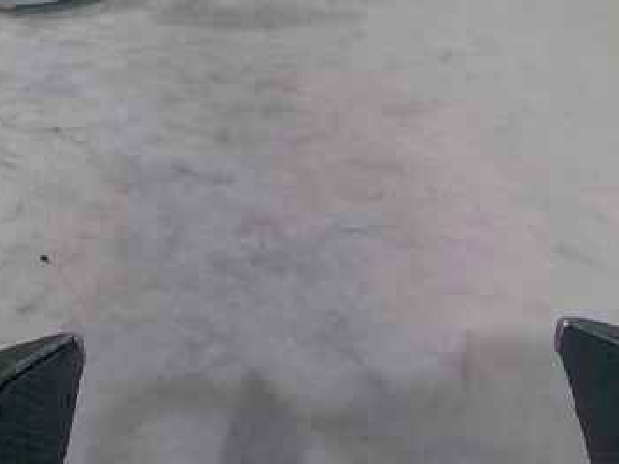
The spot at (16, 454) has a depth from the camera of 75 millimetres.
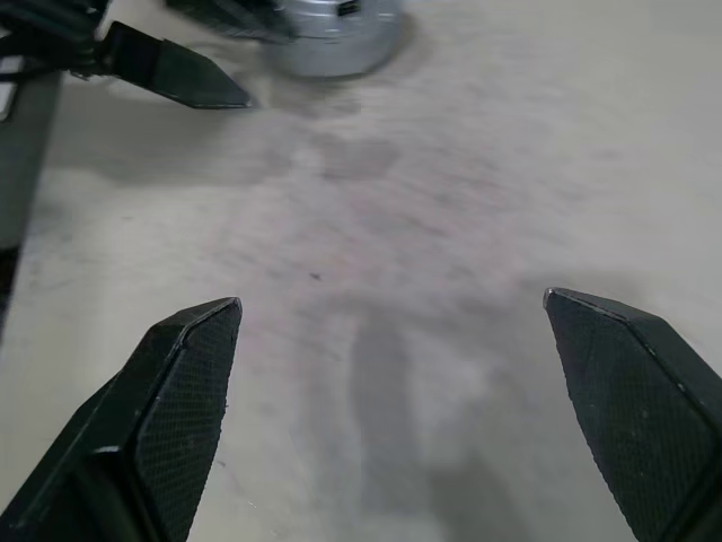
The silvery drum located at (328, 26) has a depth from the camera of 244 millimetres.
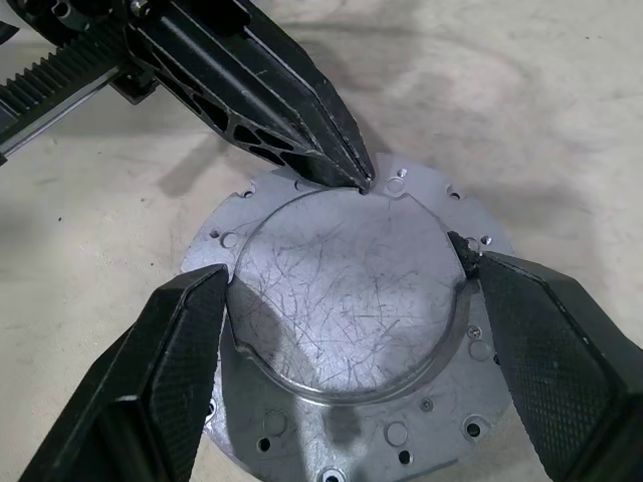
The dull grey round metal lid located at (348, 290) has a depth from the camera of 98 millimetres.
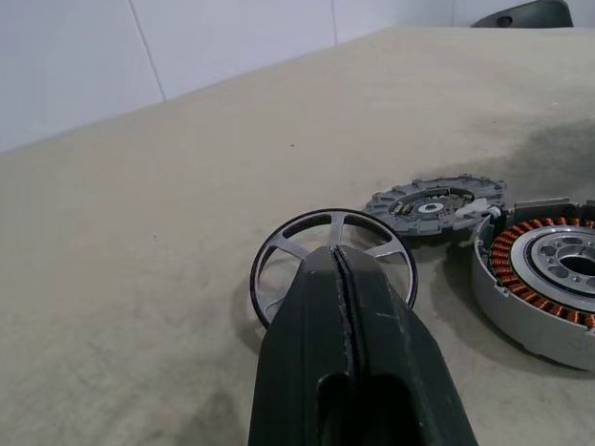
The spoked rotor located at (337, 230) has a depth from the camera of 196 millimetres.
